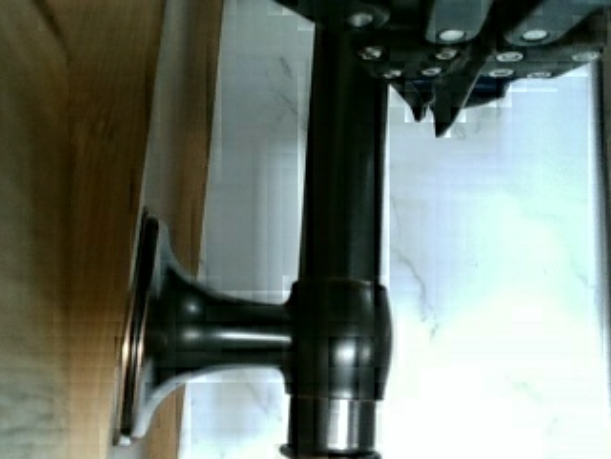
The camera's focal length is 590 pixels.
> What's the camera's distance to the point at x=367, y=379 in cm?
12.4 cm.
> depth of the point at x=571, y=121
(Unit: cm)
25.0 cm.
> What depth does the camera see the point at x=405, y=396 at in cm?
21.9 cm.
> Which of the point at x=600, y=370 and the point at x=348, y=362 is at the greater distance from the camera?
The point at x=600, y=370.
> depth of the point at x=554, y=347
(Unit: cm)
23.0 cm.
> Could you estimate how far the point at x=608, y=186 is from the camera in cm?
24.5 cm.
